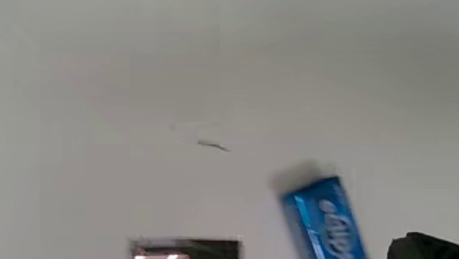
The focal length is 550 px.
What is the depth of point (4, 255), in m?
0.272
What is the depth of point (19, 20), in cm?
28.0
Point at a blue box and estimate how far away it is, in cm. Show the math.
Position in the image: (319, 213)
Edges: (300, 254), (357, 233)
Apparent size = sqrt((357 - 300)^2 + (254 - 233)^2) = 61 px
Physical size ≈ 3.8 cm
Distance = focal length * physical size / apparent size = 550 * 3.8 / 61 = 34.3 cm
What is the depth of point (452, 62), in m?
0.435
